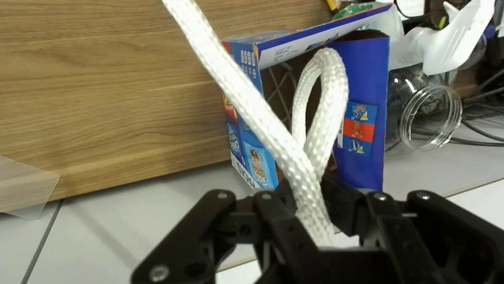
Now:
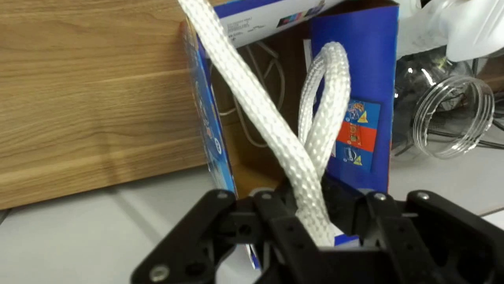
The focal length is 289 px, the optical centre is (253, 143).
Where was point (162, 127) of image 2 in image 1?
[195, 128]
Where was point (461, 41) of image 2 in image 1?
[432, 60]
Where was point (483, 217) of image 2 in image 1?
[455, 194]
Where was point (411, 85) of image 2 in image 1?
[397, 92]
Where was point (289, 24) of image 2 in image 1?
[312, 48]
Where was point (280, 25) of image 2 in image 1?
[307, 49]
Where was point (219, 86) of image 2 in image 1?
hidden
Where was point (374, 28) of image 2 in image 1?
[372, 52]
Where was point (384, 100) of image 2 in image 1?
[380, 103]
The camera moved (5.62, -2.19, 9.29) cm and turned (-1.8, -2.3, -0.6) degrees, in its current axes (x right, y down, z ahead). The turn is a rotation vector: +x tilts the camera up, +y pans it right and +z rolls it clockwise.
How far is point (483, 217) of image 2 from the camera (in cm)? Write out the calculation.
Same point in image 1: (455, 194)
Lens distortion: small
Without the rotation = (455, 194) rotated by (1.8, 2.3, 0.6) degrees = (471, 188)
Parallax in y = 188 - 217 = -29 px
Pixels from centre = 188 - 143 = 45 px
Depth = (focal length * move down - pixels from centre * move ahead) / parallax = (289 * (-2.19) - 45 * 9.29) / (-29) = (-632.91 - 418.05) / (-29) = -1050.96 / (-29) = 36.2 cm
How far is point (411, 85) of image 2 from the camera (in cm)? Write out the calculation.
Same point in image 1: (397, 92)
Lens distortion: small
Without the rotation = (397, 92) rotated by (1.8, 2.3, 0.6) degrees = (413, 83)
Parallax in x = 413 - 411 = 2 px, too small to triangulate
Depth by eye: about 43.6 cm
